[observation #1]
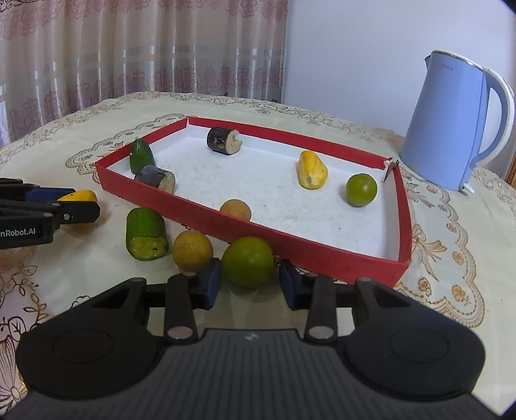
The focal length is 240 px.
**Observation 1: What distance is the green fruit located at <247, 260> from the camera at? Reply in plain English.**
Looks like 13.1 centimetres.

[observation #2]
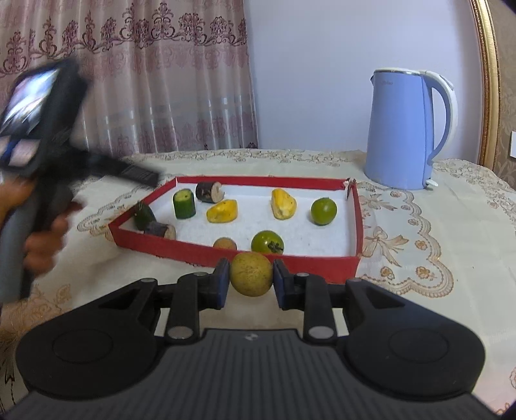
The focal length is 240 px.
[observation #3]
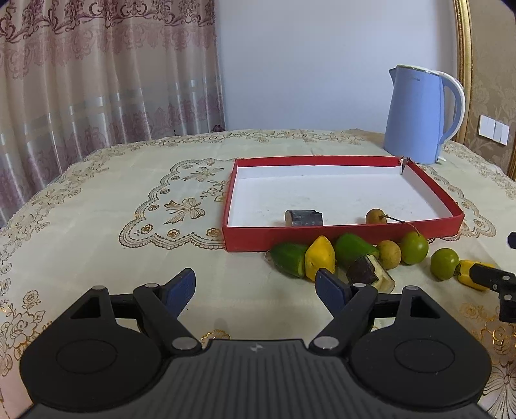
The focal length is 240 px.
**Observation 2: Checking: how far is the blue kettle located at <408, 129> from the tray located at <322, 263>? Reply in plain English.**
Best guess: 33.2 centimetres.

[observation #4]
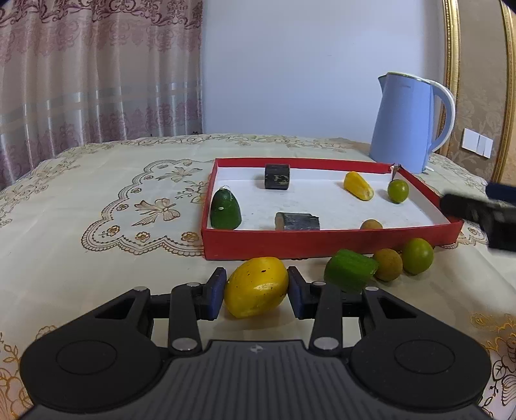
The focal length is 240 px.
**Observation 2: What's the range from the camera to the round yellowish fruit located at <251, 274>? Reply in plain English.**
I'd estimate 12.7 centimetres.

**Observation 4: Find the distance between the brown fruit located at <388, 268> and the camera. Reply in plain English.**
That's 18.3 centimetres.

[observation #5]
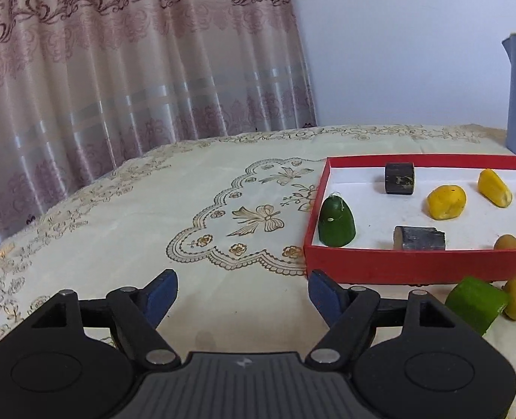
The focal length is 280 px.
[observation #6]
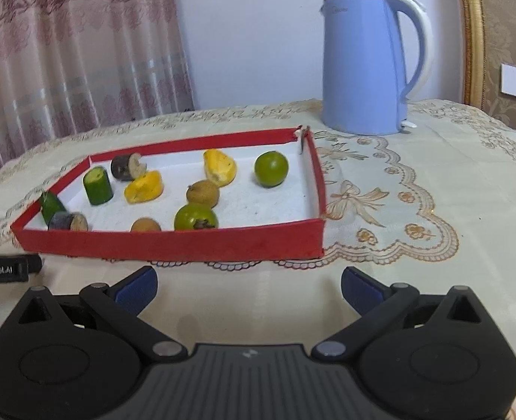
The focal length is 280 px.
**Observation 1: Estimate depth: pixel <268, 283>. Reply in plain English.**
16.5 centimetres from the camera.

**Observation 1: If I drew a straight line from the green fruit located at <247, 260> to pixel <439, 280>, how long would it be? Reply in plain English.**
Looks like 18.4 centimetres.

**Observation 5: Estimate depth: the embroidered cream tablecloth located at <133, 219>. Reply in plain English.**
It's roughly 36.1 centimetres from the lens.

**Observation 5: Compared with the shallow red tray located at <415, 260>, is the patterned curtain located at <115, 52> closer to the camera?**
no

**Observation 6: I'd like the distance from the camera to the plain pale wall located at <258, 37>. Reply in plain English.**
Maybe 105.8 centimetres.

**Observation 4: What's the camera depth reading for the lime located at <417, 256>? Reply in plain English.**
Roughly 18.9 centimetres from the viewpoint.

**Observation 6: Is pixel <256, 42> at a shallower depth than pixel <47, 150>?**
no

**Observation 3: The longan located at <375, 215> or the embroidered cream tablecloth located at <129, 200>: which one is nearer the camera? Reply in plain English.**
Looks like the longan.

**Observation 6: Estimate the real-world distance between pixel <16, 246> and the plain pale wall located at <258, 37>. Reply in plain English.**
I'd say 118.4 centimetres.

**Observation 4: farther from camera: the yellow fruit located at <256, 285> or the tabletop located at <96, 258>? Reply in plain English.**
the tabletop

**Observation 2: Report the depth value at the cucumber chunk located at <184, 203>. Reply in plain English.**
The cucumber chunk located at <184, 203> sits about 34.6 centimetres away.

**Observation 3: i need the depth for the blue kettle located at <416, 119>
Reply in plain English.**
43.2 centimetres from the camera.

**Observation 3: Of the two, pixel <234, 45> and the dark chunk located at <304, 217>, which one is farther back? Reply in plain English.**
Pixel <234, 45>.

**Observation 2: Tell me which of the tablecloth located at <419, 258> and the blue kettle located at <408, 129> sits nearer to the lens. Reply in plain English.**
The tablecloth is closer.

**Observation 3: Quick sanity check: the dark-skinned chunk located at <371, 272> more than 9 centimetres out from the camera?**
yes

